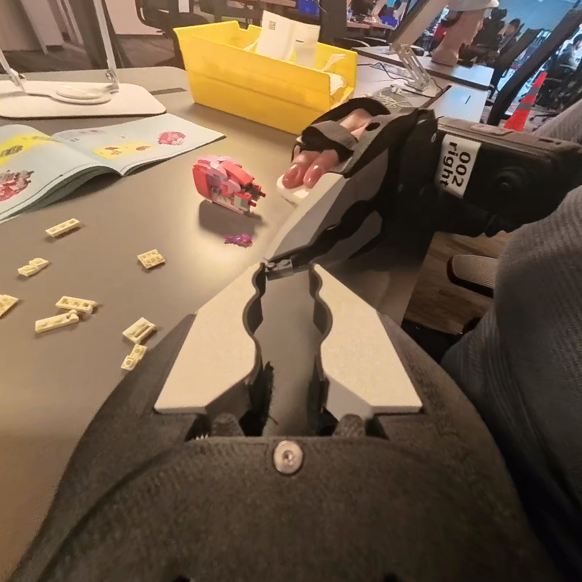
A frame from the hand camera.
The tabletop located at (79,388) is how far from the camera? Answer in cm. 14 cm
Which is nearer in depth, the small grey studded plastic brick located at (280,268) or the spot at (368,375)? the spot at (368,375)
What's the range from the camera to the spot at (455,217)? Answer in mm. 278 mm
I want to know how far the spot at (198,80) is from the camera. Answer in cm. 45 cm
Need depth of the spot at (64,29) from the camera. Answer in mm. 2887 mm
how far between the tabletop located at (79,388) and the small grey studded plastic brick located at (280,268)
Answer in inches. 5 in
